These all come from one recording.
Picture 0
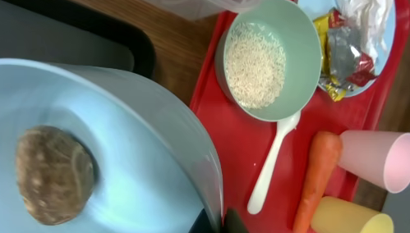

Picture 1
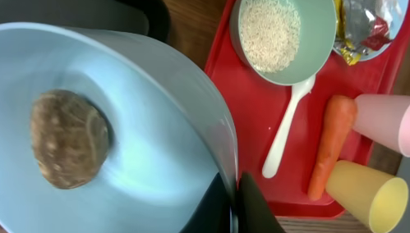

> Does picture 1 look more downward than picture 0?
yes
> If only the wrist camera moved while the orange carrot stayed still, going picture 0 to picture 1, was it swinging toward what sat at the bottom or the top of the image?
the bottom
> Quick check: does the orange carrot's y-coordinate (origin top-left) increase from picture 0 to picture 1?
no
